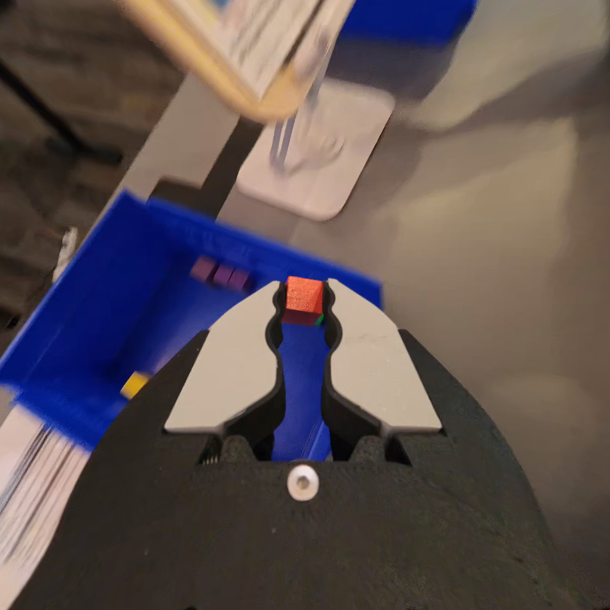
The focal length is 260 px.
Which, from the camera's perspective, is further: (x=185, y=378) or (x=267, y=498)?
(x=185, y=378)

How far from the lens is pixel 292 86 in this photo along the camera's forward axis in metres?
0.196

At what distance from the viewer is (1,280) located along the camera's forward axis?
1.379 metres

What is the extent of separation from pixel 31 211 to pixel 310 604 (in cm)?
225.0

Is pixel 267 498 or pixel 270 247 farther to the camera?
pixel 270 247

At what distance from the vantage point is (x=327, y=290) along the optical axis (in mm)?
119

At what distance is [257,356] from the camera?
0.082 meters

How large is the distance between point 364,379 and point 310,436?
0.767 ft

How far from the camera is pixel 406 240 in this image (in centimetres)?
32.9

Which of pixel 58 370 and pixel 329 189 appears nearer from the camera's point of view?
pixel 58 370

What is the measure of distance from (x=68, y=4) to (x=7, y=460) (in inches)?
139.56

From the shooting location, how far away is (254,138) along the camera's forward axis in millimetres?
403

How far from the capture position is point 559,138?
0.345 meters

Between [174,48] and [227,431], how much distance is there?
0.691 feet

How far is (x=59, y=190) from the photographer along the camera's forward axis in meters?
1.525

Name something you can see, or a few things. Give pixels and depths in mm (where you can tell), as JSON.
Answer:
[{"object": "yellow cube", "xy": [133, 384]}, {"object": "red cube", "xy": [303, 298], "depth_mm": 135}, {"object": "blue box", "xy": [99, 251], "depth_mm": 264}]

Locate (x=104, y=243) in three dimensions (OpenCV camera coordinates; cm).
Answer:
(-20.8, -6.3, 26.5)

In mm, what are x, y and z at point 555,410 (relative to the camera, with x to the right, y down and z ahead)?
(255, 107, 261)
